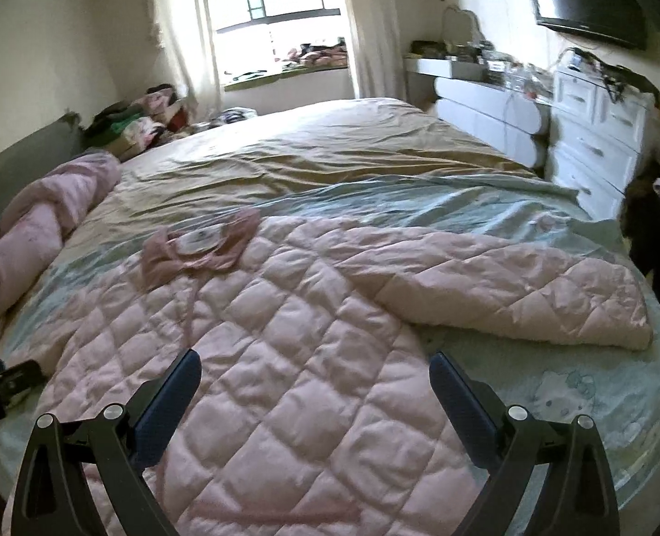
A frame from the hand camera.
Report the depth value at the spot at pixel [456, 352].
[A] 45.7 cm
[B] 26.2 cm
[B] 26.2 cm

Which of the spot at pixel [295, 389] and the spot at pixel [388, 94] is the camera farther from?
[A] the spot at pixel [388, 94]
[B] the spot at pixel [295, 389]
[A] the spot at pixel [388, 94]

closest to cam between the spot at pixel [281, 288] and the spot at pixel [311, 379]?
[A] the spot at pixel [281, 288]
[B] the spot at pixel [311, 379]
[B] the spot at pixel [311, 379]

